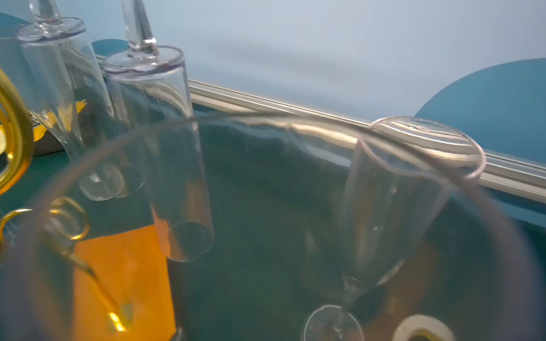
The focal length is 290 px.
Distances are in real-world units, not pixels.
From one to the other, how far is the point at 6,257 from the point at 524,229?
50.5cm

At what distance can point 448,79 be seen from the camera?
15.01 inches

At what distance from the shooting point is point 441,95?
1.289ft

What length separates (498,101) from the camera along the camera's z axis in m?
0.371

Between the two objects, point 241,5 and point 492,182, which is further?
point 241,5

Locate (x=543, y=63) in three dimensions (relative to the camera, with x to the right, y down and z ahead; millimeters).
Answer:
(283, -105, 337)

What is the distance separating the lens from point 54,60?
19.2 cm

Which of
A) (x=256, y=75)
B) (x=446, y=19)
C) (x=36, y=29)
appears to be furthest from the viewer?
(x=256, y=75)

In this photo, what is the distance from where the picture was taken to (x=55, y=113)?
0.222 metres

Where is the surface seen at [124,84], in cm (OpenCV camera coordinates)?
(-7.8, -4.2, 14.5)

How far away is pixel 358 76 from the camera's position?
0.425 meters

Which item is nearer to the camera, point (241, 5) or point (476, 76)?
point (476, 76)

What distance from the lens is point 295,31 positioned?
0.430m

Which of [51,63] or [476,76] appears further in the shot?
[476,76]

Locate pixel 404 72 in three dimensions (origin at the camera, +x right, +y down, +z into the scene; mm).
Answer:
(167, -118, 398)

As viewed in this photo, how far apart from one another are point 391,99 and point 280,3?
202 mm

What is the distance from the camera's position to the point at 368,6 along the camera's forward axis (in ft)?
1.236

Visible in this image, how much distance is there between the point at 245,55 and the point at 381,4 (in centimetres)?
21.2

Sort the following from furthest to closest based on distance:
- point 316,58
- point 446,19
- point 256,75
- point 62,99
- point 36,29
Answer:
point 256,75
point 316,58
point 446,19
point 62,99
point 36,29

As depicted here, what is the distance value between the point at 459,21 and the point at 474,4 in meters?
0.018

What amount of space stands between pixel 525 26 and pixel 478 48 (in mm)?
39

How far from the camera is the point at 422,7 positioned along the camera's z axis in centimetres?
35.5

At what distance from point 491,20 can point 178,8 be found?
1.461 ft
